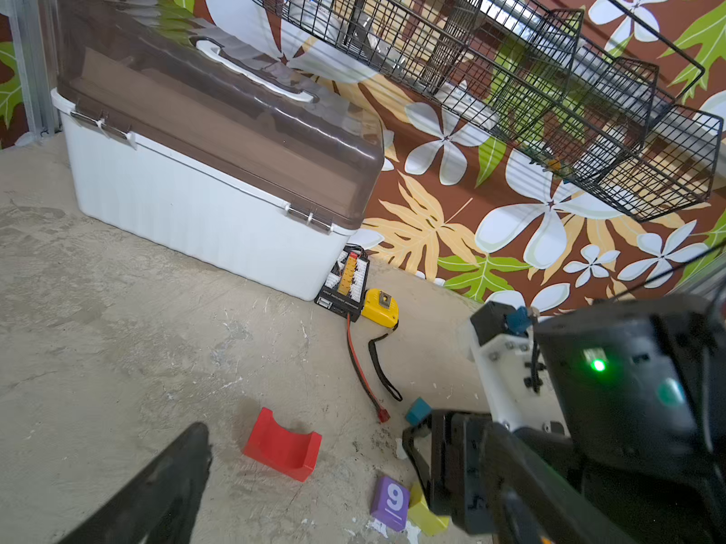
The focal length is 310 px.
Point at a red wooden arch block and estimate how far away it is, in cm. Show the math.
Location: (282, 444)
Endpoints: (252, 430), (316, 461)
Size in pixels = √((316 - 252)² + (461 - 430)²) = 71 px
Actual size ≈ 6.0 cm
Distance = focal length × actual size / size in pixels = 310 × 6.0 / 71 = 26.2 cm
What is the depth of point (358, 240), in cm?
61.8
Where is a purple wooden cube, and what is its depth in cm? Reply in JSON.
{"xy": [391, 502], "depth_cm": 27.8}
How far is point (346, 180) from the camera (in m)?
0.320
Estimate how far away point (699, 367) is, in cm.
11.5
